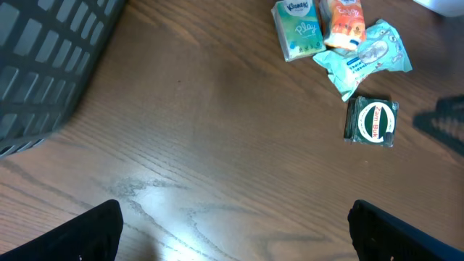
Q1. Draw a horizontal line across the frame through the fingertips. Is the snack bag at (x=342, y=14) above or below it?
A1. Above.

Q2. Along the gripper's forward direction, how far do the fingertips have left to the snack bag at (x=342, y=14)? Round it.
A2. 26cm.

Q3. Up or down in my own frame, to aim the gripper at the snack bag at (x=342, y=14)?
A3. Up.

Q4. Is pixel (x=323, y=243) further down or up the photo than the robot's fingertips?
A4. Down.

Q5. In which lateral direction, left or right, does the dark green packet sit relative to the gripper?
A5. Right.

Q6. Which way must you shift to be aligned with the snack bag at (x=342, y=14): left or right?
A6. Right.

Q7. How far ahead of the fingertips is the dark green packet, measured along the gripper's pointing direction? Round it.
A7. 23cm.

